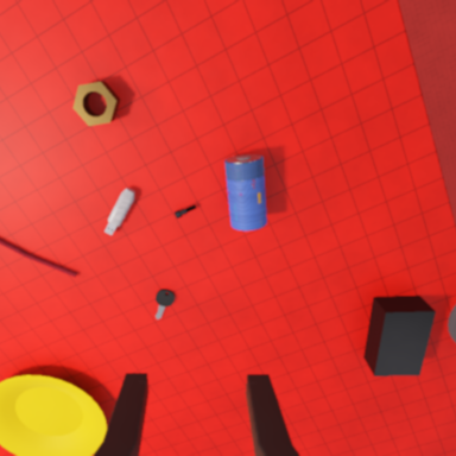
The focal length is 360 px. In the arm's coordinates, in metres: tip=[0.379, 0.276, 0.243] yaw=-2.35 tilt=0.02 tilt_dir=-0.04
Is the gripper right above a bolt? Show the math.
Bolt: pixel (183, 211)
Where the gripper would land: (200, 190)
Offset right in the image ≈ -0.016 m
Offset up in the image ≈ -0.019 m
Image right, in the arm's axes = (cos(yaw), sin(yaw)) = (cos(-2.35), sin(-2.35)) = (-0.703, -0.711)
Image up, in the arm's axes = (-sin(yaw), cos(yaw)) = (0.711, -0.703)
Move = offset right × image right + offset up × image up = -0.016 × (-0.703, -0.711) + (-0.019) × (0.711, -0.703) = (-0.002, 0.025) m
Goal = tip + move = (0.379, 0.276) + (-0.002, 0.025) = (0.377, 0.301) m
Distance to move = √((-0.002)² + 0.025²) = 0.025 m
Lined up (within 0.02 m)? 0.025 ≥ 0.02, so no
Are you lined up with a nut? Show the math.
Nut: pixel (84, 103)
Where the gripper would land: (200, 190)
Offset right in the image ≈ -0.098 m
Offset up in the image ≈ 0.079 m
Image right, in the arm's axes = (cos(yaw), sin(yaw)) = (cos(-2.35), sin(-2.35)) = (-0.703, -0.711)
Image up, in the arm's axes = (-sin(yaw), cos(yaw)) = (0.711, -0.703)
Move = offset right × image right + offset up × image up = -0.098 × (-0.703, -0.711) + 0.079 × (0.711, -0.703) = (0.125, 0.014) m
Goal = tip + move = (0.379, 0.276) + (0.125, 0.014) = (0.504, 0.290) m
Distance to move = √(0.125² + 0.014²) = 0.126 m
Lined up (within 0.02 m)? 0.126 ≥ 0.02, so no
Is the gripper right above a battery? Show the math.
Battery: pixel (246, 191)
Where the gripper would land: (200, 190)
Offset right in the image ≈ 0.038 m
Offset up in the image ≈ 0.010 m
Image right, in the arm's axes = (cos(yaw), sin(yaw)) = (cos(-2.35), sin(-2.35)) = (-0.703, -0.711)
Image up, in the arm's axes = (-sin(yaw), cos(yaw)) = (0.711, -0.703)
Move = offset right × image right + offset up × image up = 0.038 × (-0.703, -0.711) + 0.010 × (0.711, -0.703) = (-0.020, -0.034) m
Goal = tip + move = (0.379, 0.276) + (-0.020, -0.034) = (0.359, 0.242) m
Distance to move = √((-0.020)² + (-0.034)²) = 0.039 m
Lined up (within 0.02 m)? 0.039 ≥ 0.02, so no
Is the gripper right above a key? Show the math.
Key: pixel (164, 301)
Where the gripper would land: (200, 190)
Offset right in the image ≈ -0.039 m
Offset up in the image ≈ -0.121 m
Image right, in the arm's axes = (cos(yaw), sin(yaw)) = (cos(-2.35), sin(-2.35)) = (-0.703, -0.711)
Image up, in the arm's axes = (-sin(yaw), cos(yaw)) = (0.711, -0.703)
Move = offset right × image right + offset up × image up = -0.039 × (-0.703, -0.711) + (-0.121) × (0.711, -0.703) = (-0.059, 0.113) m
Goal = tip + move = (0.379, 0.276) + (-0.059, 0.113) = (0.320, 0.389) m
Distance to move = √((-0.059)² + 0.113²) = 0.127 m
Lined up (within 0.02 m)? 0.127 ≥ 0.02, so no
